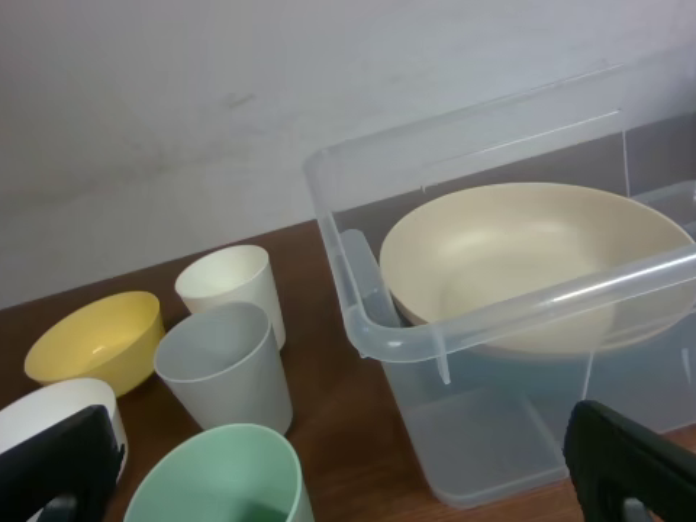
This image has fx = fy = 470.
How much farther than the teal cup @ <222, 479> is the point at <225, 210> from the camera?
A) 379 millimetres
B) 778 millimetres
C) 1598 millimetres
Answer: A
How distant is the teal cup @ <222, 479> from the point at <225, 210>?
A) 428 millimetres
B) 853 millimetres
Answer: A
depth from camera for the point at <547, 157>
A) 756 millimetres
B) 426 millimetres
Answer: B
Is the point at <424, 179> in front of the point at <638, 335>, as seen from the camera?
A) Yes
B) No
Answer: B
